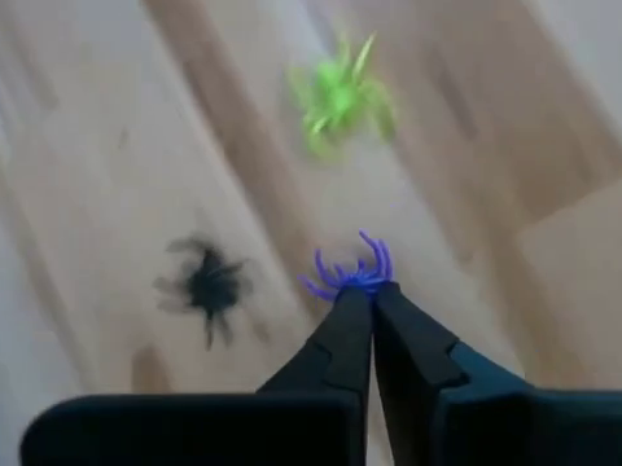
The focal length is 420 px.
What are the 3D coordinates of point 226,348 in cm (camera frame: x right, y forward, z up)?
(-2.5, 12.4, -3.4)

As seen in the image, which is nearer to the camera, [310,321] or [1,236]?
[310,321]

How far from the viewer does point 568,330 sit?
8.9 cm

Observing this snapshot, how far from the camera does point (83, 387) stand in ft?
0.49

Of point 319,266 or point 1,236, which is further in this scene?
point 1,236

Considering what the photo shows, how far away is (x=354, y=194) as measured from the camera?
0.10m

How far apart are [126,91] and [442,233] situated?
0.10 meters

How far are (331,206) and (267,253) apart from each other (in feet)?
0.07

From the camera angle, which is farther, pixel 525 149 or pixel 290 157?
pixel 290 157

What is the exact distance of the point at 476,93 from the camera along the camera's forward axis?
9.2 centimetres

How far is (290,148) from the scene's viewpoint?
0.362 ft

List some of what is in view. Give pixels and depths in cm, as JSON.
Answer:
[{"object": "black spider", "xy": [209, 288], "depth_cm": 12.4}, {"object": "purple spider", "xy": [364, 281], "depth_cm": 10.5}, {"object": "yellow-green spider", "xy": [341, 93], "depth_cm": 10.4}]

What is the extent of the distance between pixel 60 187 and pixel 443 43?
0.13m

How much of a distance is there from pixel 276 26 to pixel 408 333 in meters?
0.08

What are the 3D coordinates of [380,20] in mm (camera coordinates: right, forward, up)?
(17, 99, 51)

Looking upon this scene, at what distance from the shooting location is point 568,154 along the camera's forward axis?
8.6cm

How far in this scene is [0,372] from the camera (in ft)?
0.54

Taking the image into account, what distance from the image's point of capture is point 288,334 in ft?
0.38
